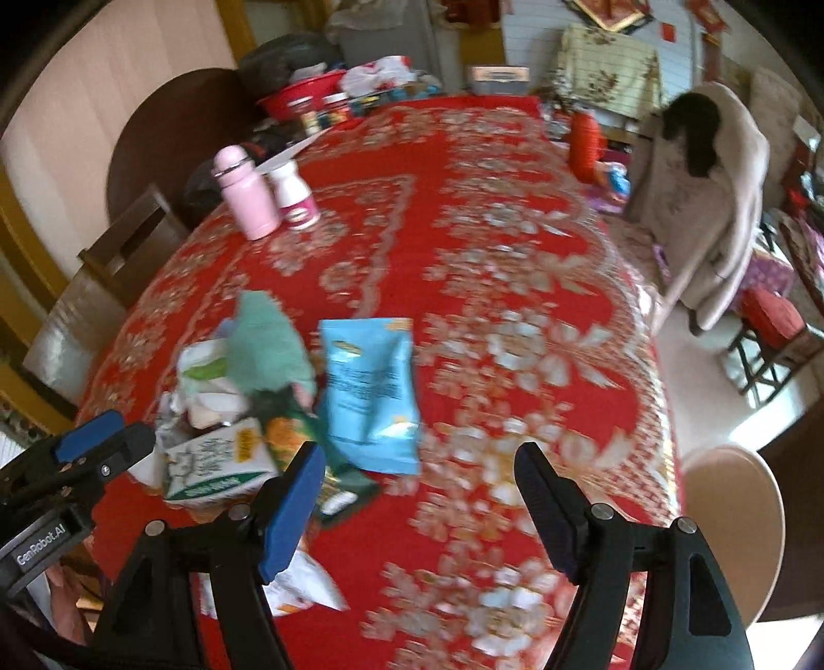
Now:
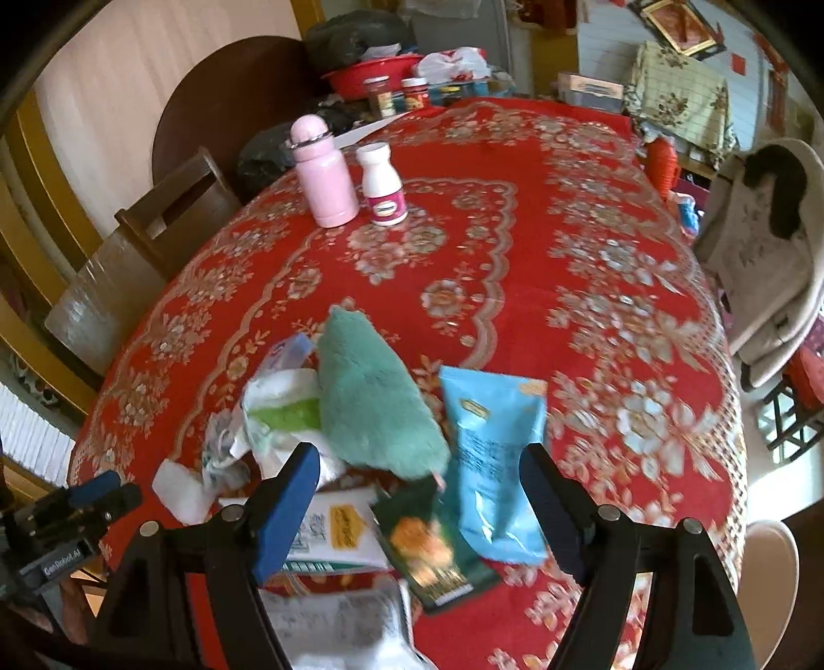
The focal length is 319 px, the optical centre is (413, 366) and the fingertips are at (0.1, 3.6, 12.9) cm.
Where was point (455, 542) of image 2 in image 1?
[326, 448]
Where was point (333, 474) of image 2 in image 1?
[241, 409]
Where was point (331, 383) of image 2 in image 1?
[232, 335]
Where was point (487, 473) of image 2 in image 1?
[356, 393]
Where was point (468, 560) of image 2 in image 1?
[343, 466]
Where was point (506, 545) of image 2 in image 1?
[374, 450]
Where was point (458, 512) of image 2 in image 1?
[327, 423]
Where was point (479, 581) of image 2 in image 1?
[361, 490]
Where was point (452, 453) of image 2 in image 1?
[317, 374]
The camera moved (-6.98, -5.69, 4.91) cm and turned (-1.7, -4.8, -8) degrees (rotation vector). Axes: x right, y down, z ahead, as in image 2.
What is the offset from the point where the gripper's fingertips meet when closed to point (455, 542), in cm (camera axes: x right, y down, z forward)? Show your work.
Same point in image 1: (326, 448)
Lens distortion: too large to triangulate
Estimated depth ≈ 14.7 cm
Right of the camera ≈ 2.2 cm
Down from the camera ≈ 9.2 cm
From the fingertips = (right, down, depth) - fingertips = (2.2, 9.2, 14.7) - (0.1, 3.6, 12.9) = (2.1, 5.6, 1.8) cm
Between the fingers? no
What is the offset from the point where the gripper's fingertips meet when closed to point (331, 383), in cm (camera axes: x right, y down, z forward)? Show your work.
Same point in image 1: (232, 335)
Lens distortion: too large to triangulate
Estimated depth ≈ 17.6 cm
Right of the camera = (x - centre x) · depth / focal length = (331 - 413) · 17.6 / 319 = -4.5 cm
Down from the camera = (y - centre y) · depth / focal length = (383 - 366) · 17.6 / 319 = 0.9 cm
From the fingertips = (right, down, depth) - fingertips = (-4.5, 0.9, 17.6) - (0.1, 3.6, 12.9) = (-4.6, -2.7, 4.7) cm
Between the fingers? no
